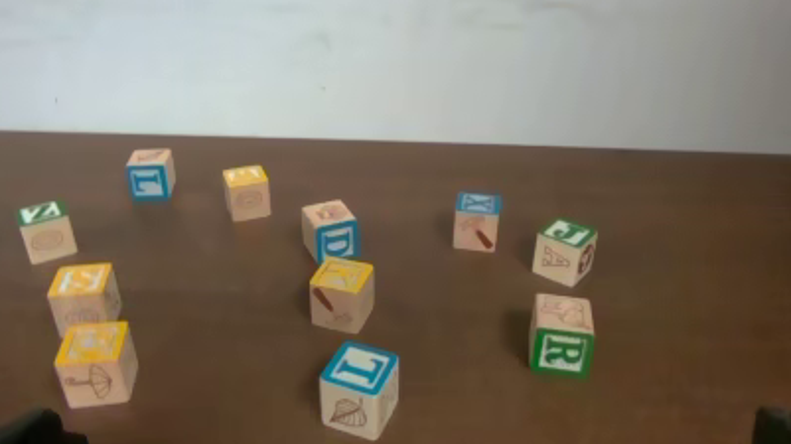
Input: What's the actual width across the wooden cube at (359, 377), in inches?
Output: The wooden cube at (359, 377) is approximately 1.6 in in width.
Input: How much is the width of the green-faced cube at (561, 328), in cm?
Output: The real-world width of the green-faced cube at (561, 328) is close to 3.2 cm.
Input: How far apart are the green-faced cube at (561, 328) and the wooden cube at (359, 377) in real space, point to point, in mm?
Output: The estimated distance from the wooden cube at (359, 377) to the green-faced cube at (561, 328) is 112 mm.
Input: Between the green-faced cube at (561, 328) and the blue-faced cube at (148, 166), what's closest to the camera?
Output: Checking the green-faced cube at (561, 328) against the blue-faced cube at (148, 166), the one with less depth is the green-faced cube.
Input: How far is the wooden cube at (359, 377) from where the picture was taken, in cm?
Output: Relative to the camera, the wooden cube at (359, 377) sits at a depth of 30.5 cm.
